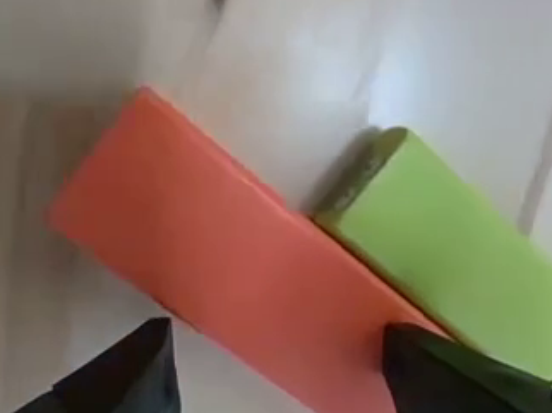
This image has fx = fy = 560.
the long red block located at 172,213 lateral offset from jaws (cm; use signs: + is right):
-2.2
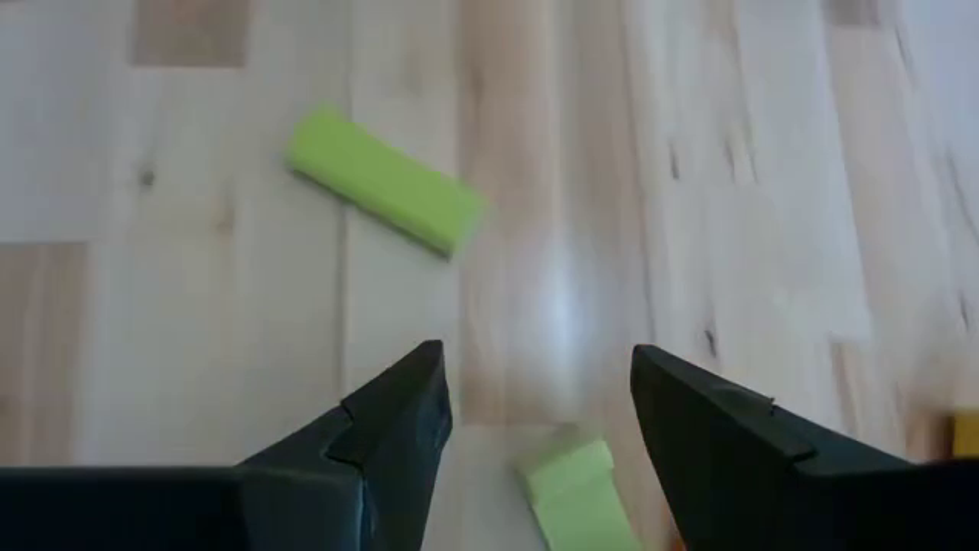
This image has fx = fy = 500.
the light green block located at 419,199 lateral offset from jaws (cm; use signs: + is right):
-4.0
